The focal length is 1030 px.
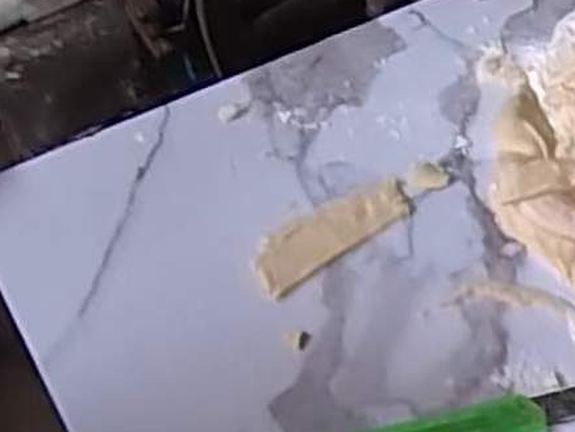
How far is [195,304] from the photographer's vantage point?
0.54 meters

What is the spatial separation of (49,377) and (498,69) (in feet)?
1.06

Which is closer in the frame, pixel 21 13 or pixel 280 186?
pixel 280 186

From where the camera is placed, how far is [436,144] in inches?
23.56

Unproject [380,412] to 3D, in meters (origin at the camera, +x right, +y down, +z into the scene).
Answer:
(0.045, 0.094, 0.489)

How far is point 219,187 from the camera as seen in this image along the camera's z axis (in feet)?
1.93

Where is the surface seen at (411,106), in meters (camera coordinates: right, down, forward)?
(0.075, -0.067, 0.624)

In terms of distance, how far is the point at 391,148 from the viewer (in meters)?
0.60

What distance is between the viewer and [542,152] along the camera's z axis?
56.5 centimetres

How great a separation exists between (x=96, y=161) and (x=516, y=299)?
257mm

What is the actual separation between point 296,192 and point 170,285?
3.61 inches

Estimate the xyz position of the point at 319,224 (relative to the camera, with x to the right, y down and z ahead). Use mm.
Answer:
(17, 5, 561)

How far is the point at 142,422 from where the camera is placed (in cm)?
49.7

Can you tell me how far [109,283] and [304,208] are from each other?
114 mm

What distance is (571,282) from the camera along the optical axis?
1.726ft

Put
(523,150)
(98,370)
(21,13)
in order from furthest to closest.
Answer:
(21,13) → (523,150) → (98,370)

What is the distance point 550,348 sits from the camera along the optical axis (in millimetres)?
501

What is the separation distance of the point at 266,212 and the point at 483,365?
151 millimetres

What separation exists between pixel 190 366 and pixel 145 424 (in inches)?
1.39

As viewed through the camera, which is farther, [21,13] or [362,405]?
[21,13]

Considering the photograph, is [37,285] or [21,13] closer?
[37,285]

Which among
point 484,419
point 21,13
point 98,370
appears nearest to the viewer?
point 484,419

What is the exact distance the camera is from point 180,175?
1.966 feet
